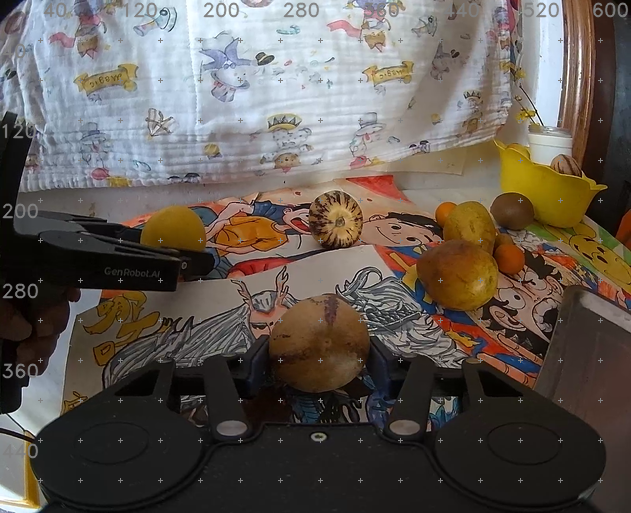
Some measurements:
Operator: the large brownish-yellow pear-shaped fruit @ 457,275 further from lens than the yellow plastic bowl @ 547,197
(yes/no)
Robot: no
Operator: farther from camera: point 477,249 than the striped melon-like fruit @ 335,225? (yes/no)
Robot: no
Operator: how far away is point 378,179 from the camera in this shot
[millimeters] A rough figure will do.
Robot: 405 mm
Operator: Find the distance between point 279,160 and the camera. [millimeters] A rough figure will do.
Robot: 301 mm
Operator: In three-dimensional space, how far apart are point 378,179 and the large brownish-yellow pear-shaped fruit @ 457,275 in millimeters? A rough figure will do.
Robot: 259 mm
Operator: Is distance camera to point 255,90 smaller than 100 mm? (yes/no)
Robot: no
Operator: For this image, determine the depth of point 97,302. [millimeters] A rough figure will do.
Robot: 191 mm
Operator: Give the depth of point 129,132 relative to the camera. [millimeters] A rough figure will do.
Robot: 225 mm
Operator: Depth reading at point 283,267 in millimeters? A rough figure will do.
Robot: 238 mm
